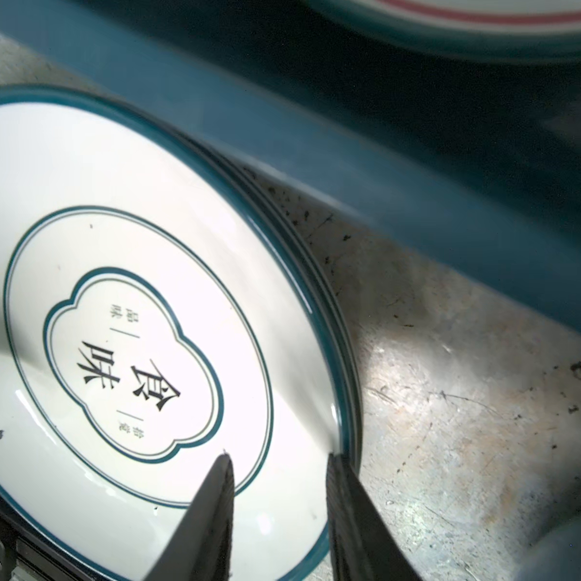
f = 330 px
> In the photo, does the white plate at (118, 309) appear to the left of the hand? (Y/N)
Y
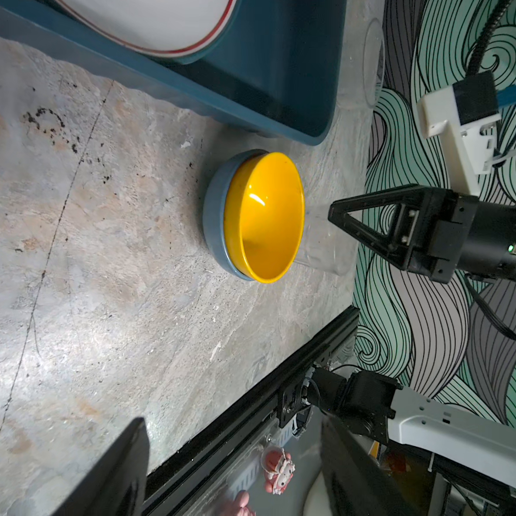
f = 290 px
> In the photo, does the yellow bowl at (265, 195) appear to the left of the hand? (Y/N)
N
